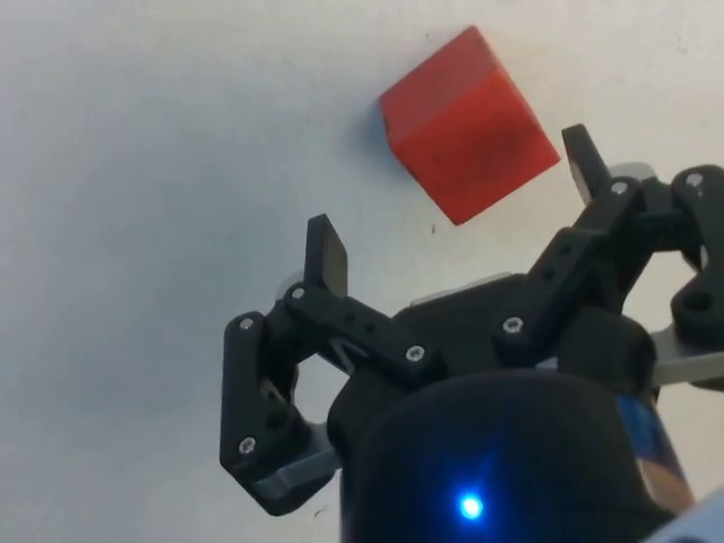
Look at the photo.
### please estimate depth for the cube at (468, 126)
Looks like 10.0 inches.

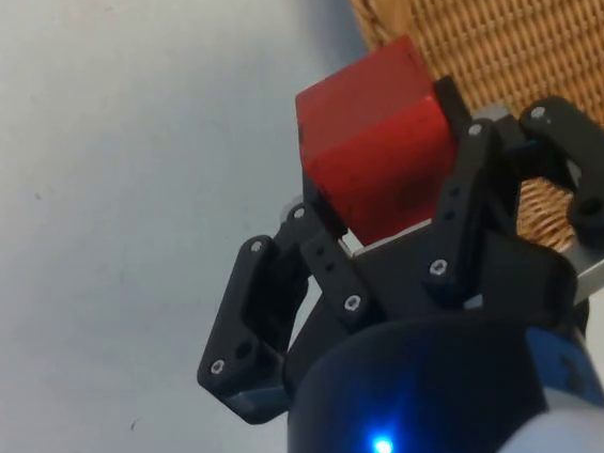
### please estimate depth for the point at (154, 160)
Looks like 16.5 inches.

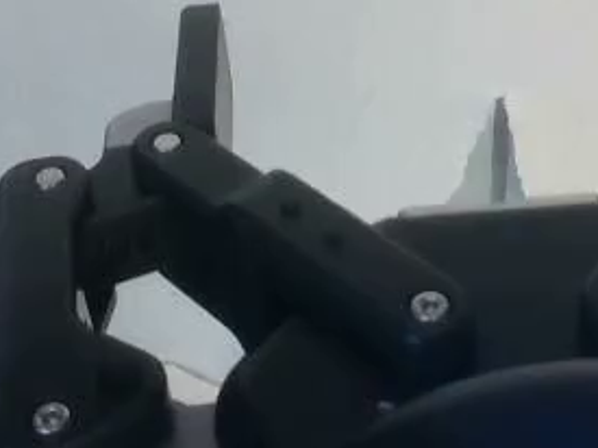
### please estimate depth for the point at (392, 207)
Looks like 30.1 inches.

